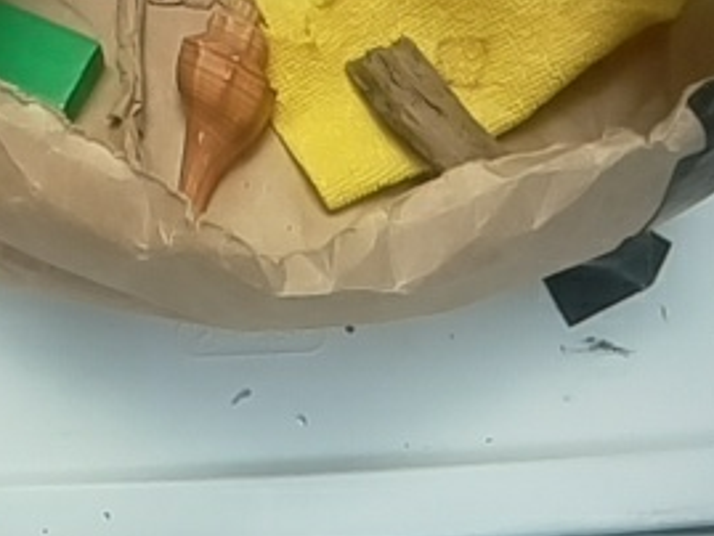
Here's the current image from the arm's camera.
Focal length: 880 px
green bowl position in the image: green bowl not visible
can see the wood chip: yes
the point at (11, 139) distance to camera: 163 mm
